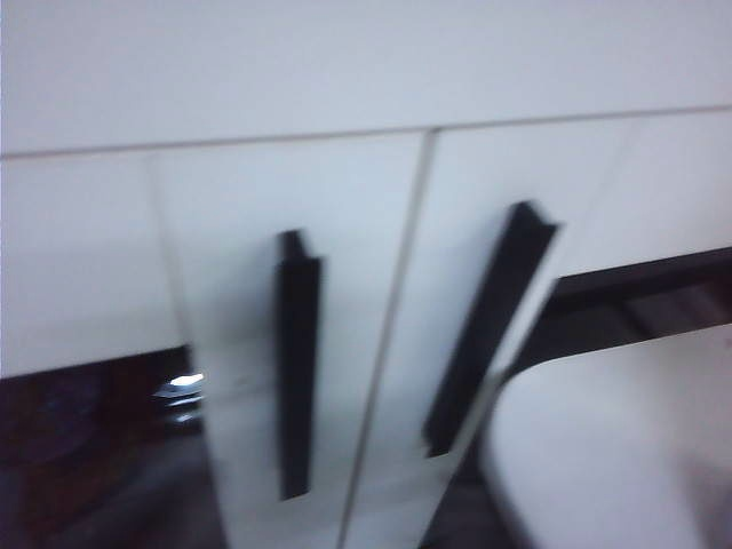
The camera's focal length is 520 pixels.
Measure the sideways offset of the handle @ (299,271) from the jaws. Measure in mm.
10 millimetres left.
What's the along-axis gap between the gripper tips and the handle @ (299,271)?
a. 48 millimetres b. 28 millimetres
a
